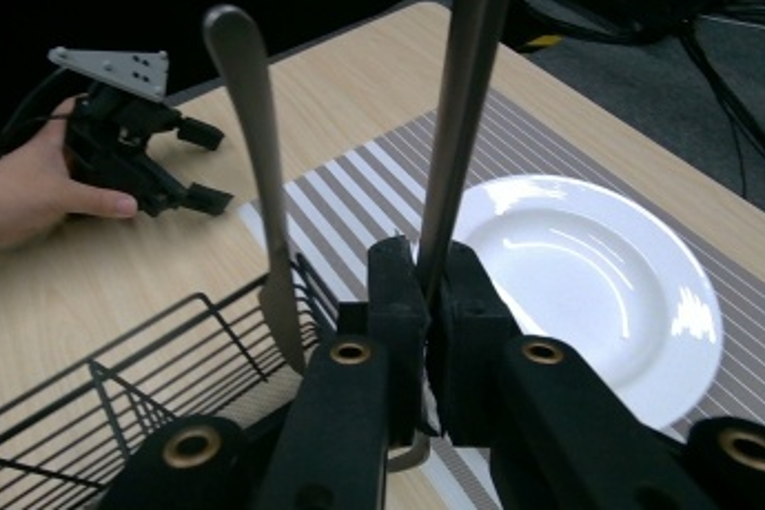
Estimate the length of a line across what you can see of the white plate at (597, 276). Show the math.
Actual size ≈ 20.4 cm
Edges: (475, 187), (715, 369)
Size in pixels = sqrt((715 - 475)^2 + (369 - 187)^2) = 301 px
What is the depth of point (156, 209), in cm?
37.5
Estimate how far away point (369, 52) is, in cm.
56.4
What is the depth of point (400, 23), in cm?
59.7
